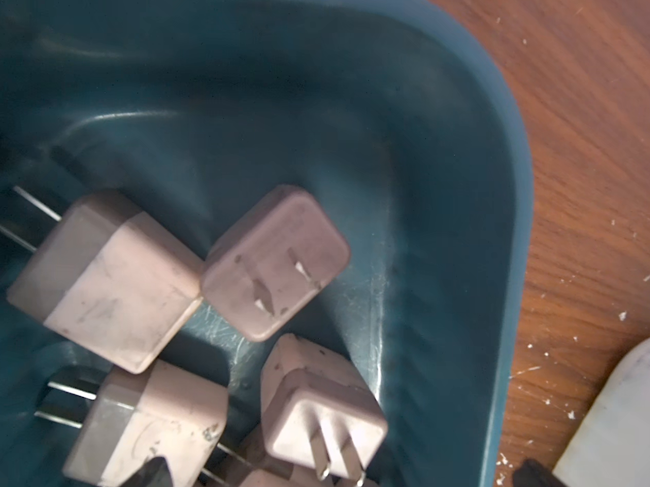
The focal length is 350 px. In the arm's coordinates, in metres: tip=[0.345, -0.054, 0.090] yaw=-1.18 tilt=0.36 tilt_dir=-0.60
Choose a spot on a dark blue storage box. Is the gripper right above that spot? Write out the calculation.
Dark blue storage box: pixel (459, 202)
Where the gripper would land: (318, 397)
Gap right in the image ≈ 0.047 m
Gap up in the image ≈ 0.059 m
Image right, in the arm's axes = (cos(yaw), sin(yaw)) = (cos(-1.18), sin(-1.18)) = (0.381, -0.925)
Image up, in the arm's axes = (-sin(yaw), cos(yaw)) = (0.925, 0.381)
Move = gap right * image right + gap up * image up = 0.047 * (0.381, -0.925) + 0.059 * (0.925, 0.381) = (0.072, -0.021) m
Target = tip + move = (0.345, -0.054) + (0.072, -0.021) = (0.417, -0.075) m
Distance to move = sqrt(0.072^2 + (-0.021)^2) = 0.075 m
Lined up (within 0.02 m)? 0.075 >= 0.02, so no
